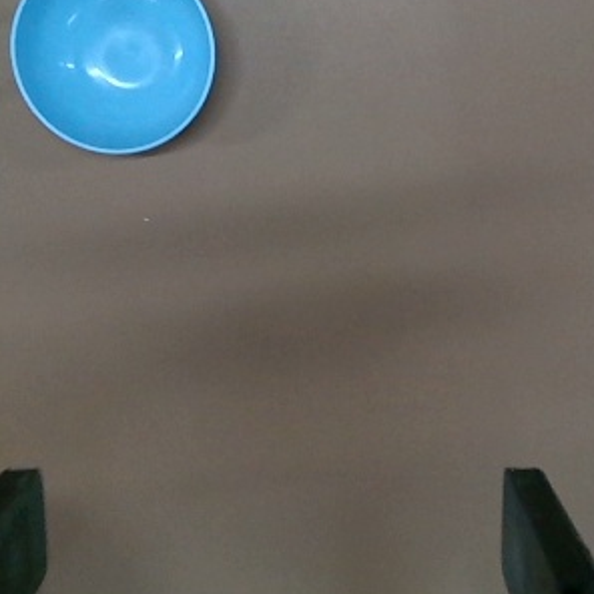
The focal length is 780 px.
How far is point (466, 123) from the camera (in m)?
0.58
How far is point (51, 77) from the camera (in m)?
0.54
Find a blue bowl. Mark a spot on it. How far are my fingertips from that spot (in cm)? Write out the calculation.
Where the fingertips would meet: at (276, 485), depth ≈ 16.4 cm
Blue bowl: at (111, 33), depth ≈ 55.0 cm
Forward = object depth − fingertip depth = 55.0 − 16.4 = 38.6 cm
Right of the fingertips ≈ -14.1 cm
Down from the fingertips ≈ -17.4 cm
Total distance = √(forward² + right² + down²) = √(38.6² + (-14.1)² + (-17.4)²) = 44.6 cm
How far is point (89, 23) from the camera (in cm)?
54.4
